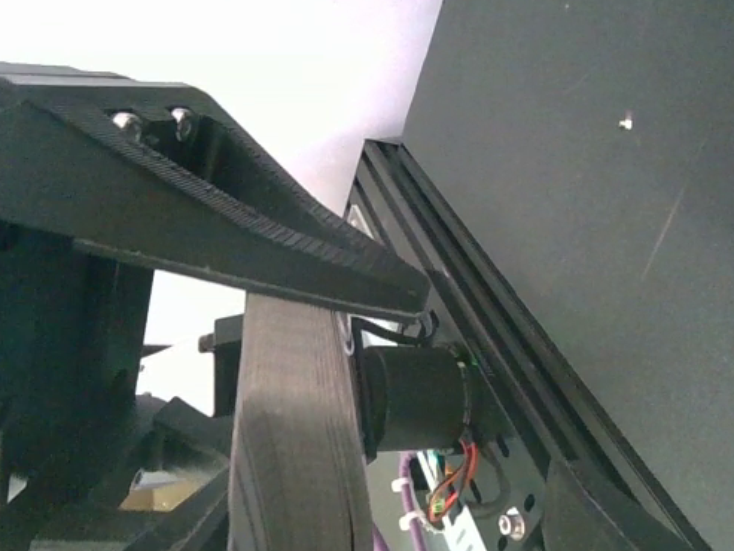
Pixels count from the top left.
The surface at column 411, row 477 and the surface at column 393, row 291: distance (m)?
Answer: 0.343
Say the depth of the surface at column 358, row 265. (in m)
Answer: 0.109
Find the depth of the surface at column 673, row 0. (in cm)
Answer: 24.3
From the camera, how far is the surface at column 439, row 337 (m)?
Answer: 0.389
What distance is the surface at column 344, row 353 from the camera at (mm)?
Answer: 97
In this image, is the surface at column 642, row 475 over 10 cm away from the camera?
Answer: yep
